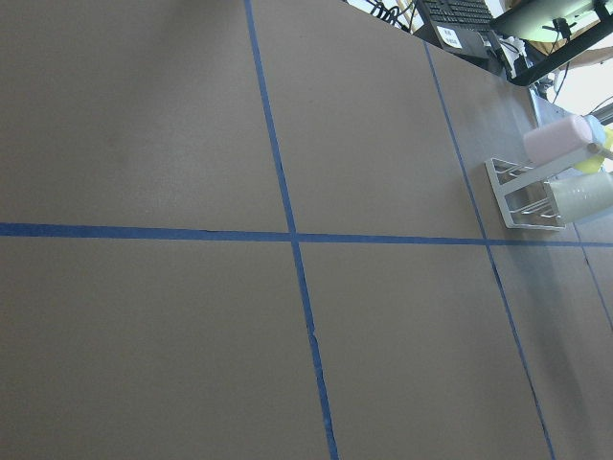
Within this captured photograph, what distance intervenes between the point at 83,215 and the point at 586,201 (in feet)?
2.507

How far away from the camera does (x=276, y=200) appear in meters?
0.477

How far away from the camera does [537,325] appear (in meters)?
0.734

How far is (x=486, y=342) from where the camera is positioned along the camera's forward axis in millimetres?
627

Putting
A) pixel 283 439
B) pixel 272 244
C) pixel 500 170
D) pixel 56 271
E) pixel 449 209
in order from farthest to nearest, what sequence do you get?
pixel 500 170
pixel 449 209
pixel 272 244
pixel 283 439
pixel 56 271

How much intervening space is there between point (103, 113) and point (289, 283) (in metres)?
0.231

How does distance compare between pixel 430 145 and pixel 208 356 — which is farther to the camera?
pixel 430 145

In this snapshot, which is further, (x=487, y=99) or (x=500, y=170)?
(x=487, y=99)

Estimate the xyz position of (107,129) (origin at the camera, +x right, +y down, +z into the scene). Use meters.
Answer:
(-0.173, -0.089, 0.387)

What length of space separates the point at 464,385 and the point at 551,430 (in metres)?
0.207

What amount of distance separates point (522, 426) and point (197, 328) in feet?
1.613

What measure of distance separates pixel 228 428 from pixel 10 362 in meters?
0.167

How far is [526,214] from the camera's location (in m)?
0.844

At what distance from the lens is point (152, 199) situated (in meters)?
0.390

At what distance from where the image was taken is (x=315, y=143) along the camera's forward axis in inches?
21.56

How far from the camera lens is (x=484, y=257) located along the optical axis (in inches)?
27.66

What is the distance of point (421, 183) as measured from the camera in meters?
0.664

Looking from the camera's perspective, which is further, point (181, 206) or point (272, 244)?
point (272, 244)

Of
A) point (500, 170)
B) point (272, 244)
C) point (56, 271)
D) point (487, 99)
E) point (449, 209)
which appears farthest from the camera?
point (487, 99)

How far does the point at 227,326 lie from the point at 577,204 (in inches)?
25.90

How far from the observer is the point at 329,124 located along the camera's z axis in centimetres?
57.7

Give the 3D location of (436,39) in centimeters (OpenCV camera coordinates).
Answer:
(28.3, -42.2, 97.4)

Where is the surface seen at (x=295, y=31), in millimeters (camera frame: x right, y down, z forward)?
(-15, -271, 600)
